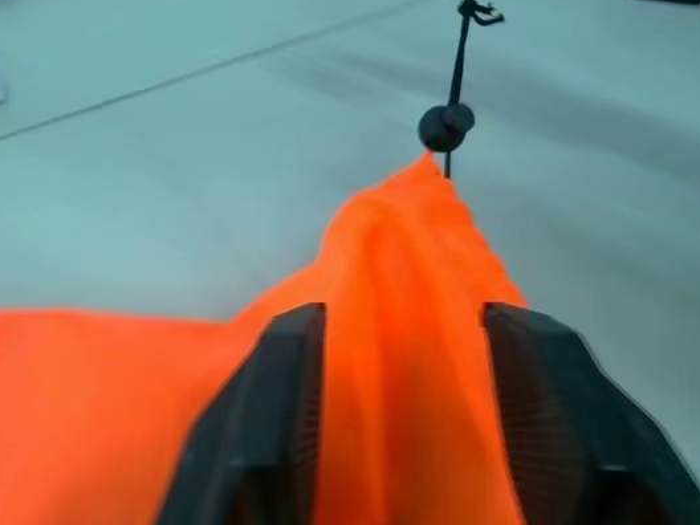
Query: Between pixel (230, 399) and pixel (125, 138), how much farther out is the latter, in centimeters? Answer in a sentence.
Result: That's about 19.3 centimetres.
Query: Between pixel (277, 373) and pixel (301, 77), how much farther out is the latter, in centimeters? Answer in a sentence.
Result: That's about 26.0 centimetres.
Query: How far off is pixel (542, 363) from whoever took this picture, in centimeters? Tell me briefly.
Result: About 7.5 centimetres from the camera.
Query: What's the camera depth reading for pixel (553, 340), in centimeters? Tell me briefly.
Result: Depth: 7.9 centimetres.
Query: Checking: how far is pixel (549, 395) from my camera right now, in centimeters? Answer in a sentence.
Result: It's about 7.0 centimetres away.
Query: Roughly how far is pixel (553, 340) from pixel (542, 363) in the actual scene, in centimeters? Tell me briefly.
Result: Somewhere around 0.6 centimetres.
